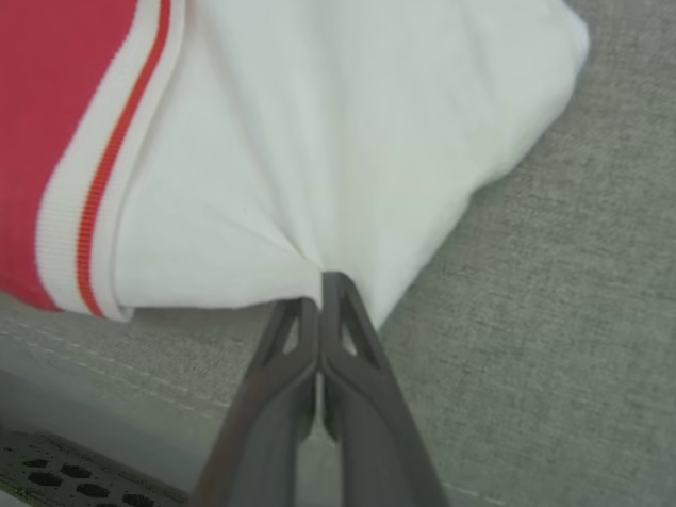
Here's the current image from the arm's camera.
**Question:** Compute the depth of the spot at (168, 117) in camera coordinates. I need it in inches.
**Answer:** 5.0in

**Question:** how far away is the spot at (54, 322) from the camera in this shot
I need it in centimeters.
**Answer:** 15.4cm

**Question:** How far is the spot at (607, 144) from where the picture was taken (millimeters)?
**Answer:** 122mm

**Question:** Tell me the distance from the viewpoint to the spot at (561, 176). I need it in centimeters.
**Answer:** 12.3cm

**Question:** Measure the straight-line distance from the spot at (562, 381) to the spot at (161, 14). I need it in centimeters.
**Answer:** 13.1cm

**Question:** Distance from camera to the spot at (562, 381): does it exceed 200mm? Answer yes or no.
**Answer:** no

